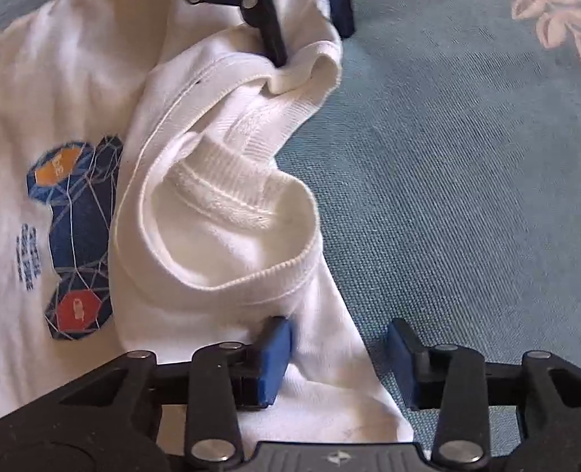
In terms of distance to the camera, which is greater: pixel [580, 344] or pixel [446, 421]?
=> Pixel [580, 344].
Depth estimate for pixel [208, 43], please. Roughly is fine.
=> 7 inches.
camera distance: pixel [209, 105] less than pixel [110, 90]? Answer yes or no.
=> Yes.
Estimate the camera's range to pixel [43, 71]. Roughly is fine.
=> 9 inches.
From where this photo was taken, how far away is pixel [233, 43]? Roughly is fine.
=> 8 inches.
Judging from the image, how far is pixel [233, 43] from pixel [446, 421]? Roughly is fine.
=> 7 inches.
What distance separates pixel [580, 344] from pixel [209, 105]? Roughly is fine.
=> 7 inches.
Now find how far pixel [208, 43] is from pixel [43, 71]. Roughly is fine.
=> 5 inches.
